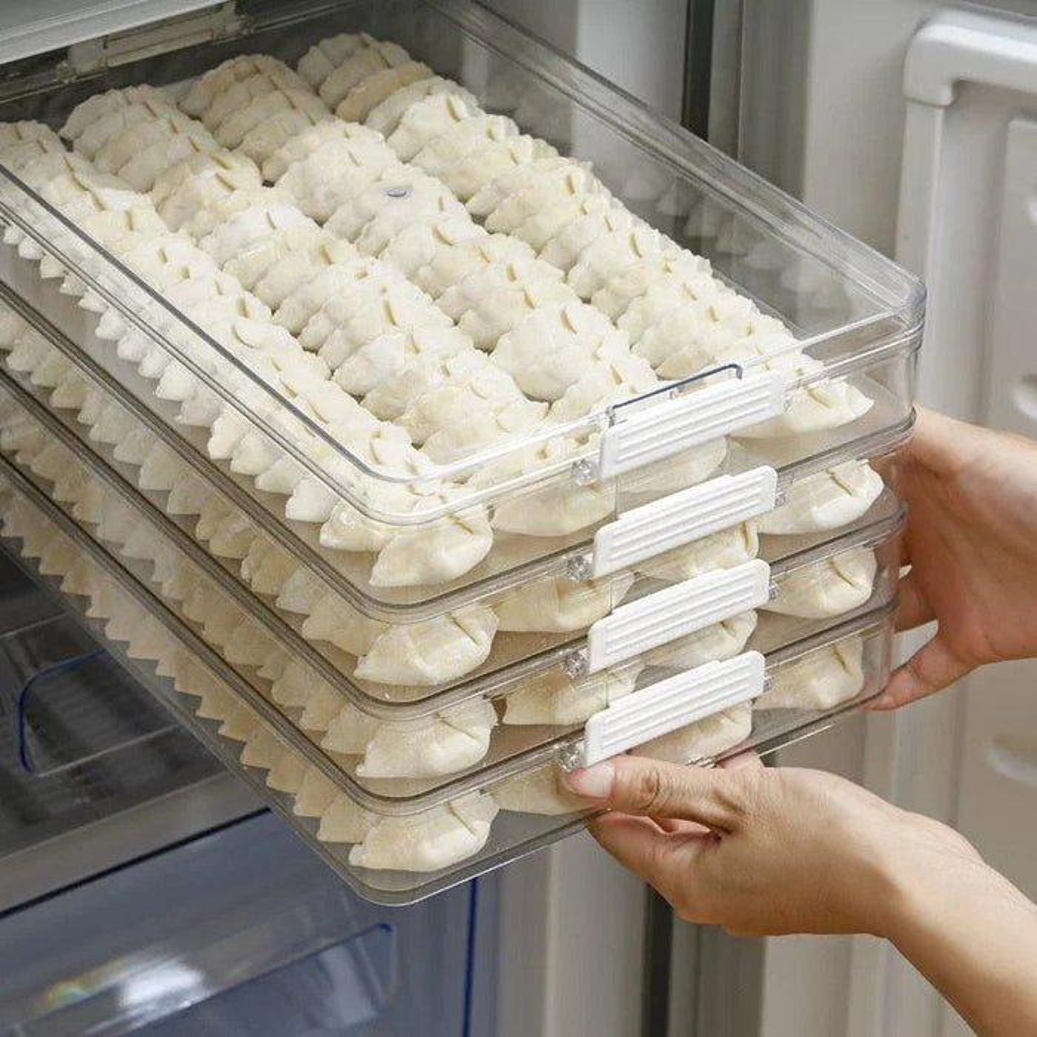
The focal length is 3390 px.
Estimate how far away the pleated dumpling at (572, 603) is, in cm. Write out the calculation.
Endpoints: (494, 605), (621, 601)
Physical size ≈ 4.8 cm
Size in the image = sqrt((621 - 494)^2 + (605 - 601)^2) = 127 px
Distance from the camera = focal length * physical size / size in the image = 3390 * 4.8 / 127 = 128.1 cm
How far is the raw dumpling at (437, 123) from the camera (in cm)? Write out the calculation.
Endpoints: (390, 145), (466, 101)
Physical size ≈ 3.8 cm
Size in the image = sqrt((466 - 390)^2 + (145 - 101)^2) = 88 px
Distance from the camera = focal length * physical size / size in the image = 3390 * 3.8 / 88 = 146.4 cm
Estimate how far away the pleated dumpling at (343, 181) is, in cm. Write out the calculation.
Endpoints: (273, 182), (402, 182)
Physical size ≈ 5.5 cm
Size in the image = 402 - 273 = 129 px
Distance from the camera = focal length * physical size / size in the image = 3390 * 5.5 / 129 = 144.5 cm
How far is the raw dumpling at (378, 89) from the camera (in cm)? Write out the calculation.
Endpoints: (339, 117), (420, 63)
Physical size ≈ 4.2 cm
Size in the image = sqrt((420 - 339)^2 + (117 - 63)^2) = 97 px
Distance from the camera = focal length * physical size / size in the image = 3390 * 4.2 / 97 = 146.8 cm
